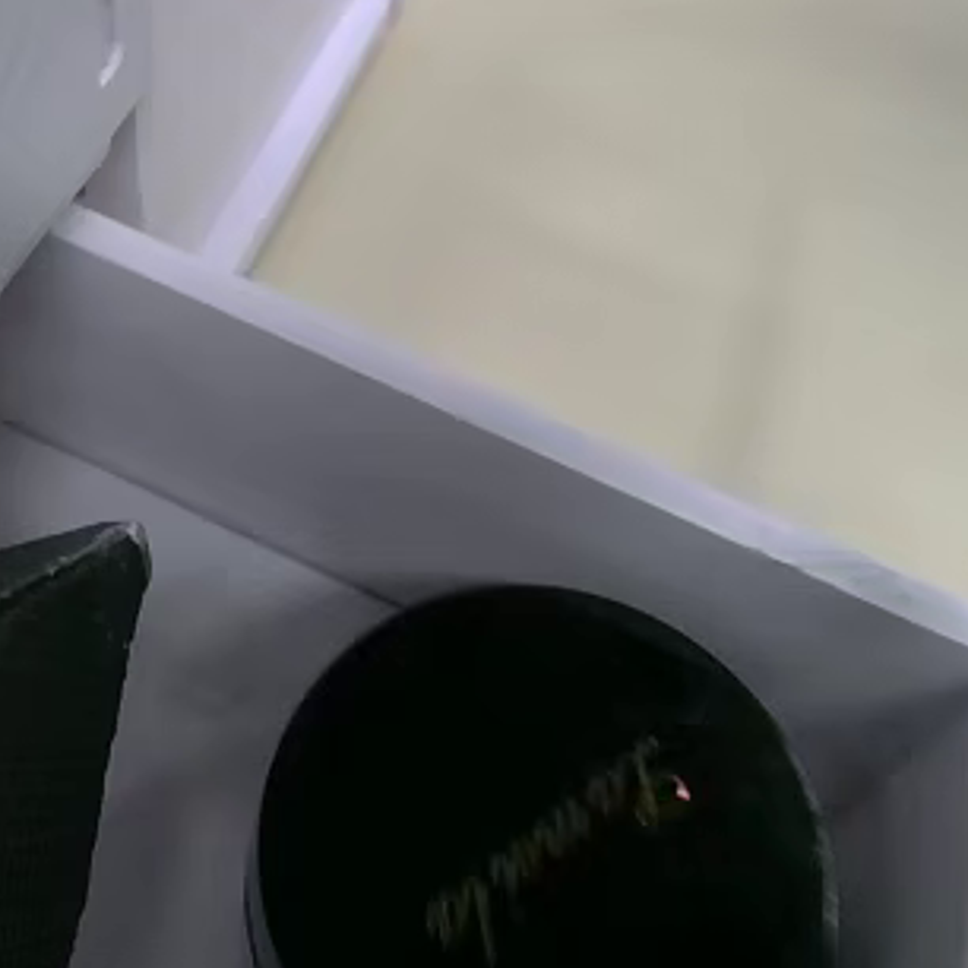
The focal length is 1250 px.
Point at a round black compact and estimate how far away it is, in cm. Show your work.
Pixel: (542, 896)
Edges: (251, 885), (830, 885)
Span in pixels = 830 - 251 = 579 px
Physical span ~ 4.9 cm
Depth = focal length * physical span / span in pixels = 1250 * 4.9 / 579 = 10.6 cm
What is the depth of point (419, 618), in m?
0.116
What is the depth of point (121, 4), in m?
0.117
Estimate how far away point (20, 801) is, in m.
0.073
